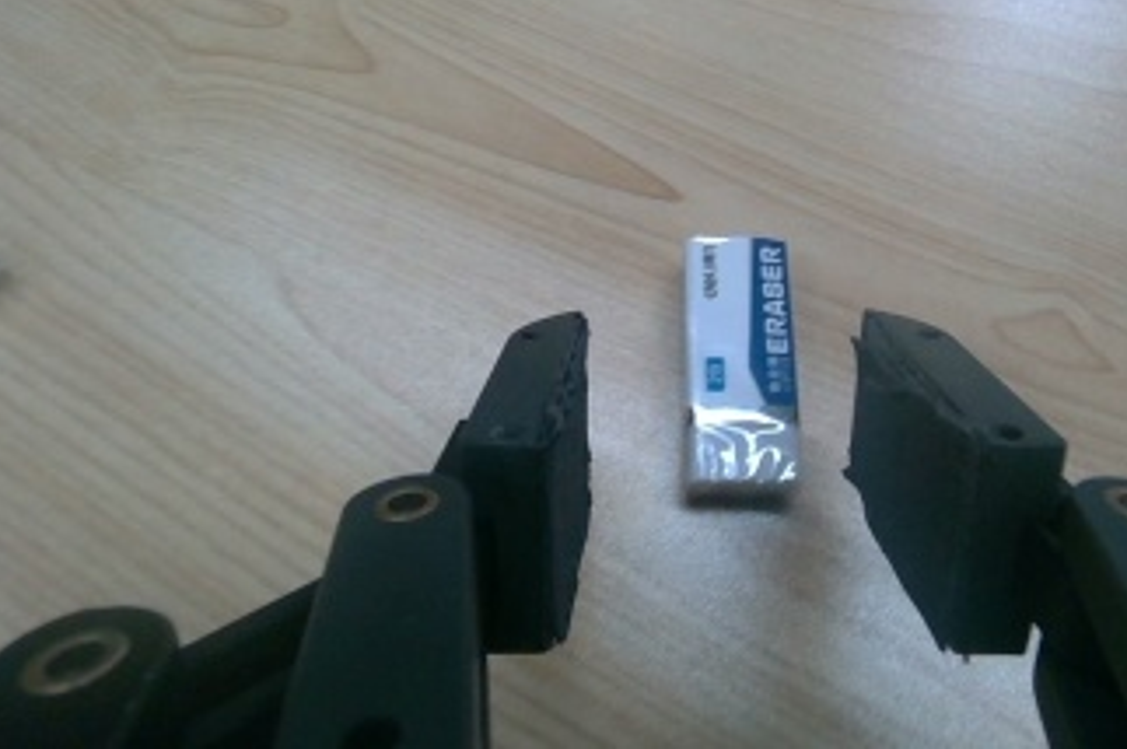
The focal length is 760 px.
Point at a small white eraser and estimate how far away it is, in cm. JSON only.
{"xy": [743, 362], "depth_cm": 12.1}
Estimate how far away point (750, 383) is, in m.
0.12
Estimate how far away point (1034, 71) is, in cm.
16.4
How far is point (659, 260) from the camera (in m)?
0.14
